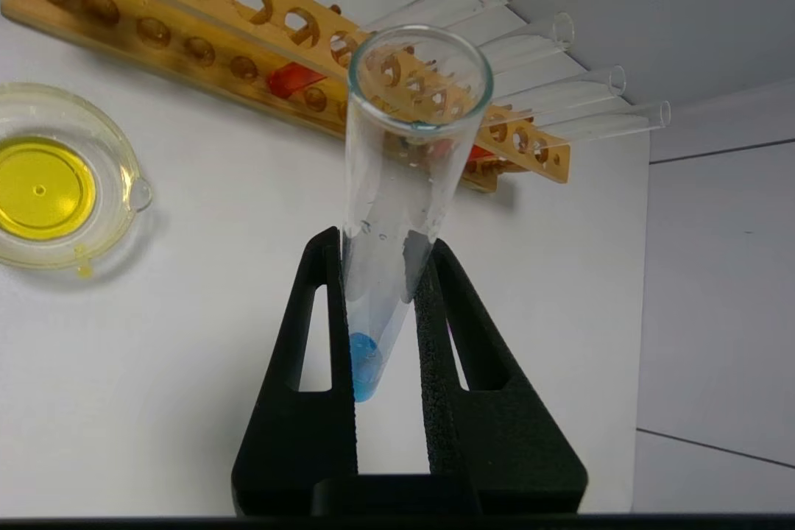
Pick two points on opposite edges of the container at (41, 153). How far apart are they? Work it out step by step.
Actual span ≈ 10.2 cm
Endpoints: (21, 269), (53, 87)
Span in the image = sqrt((53 - 21)^2 + (269 - 87)^2) = 185 px
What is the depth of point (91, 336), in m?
0.28
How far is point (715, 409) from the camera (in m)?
0.62
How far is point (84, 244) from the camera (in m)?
0.27
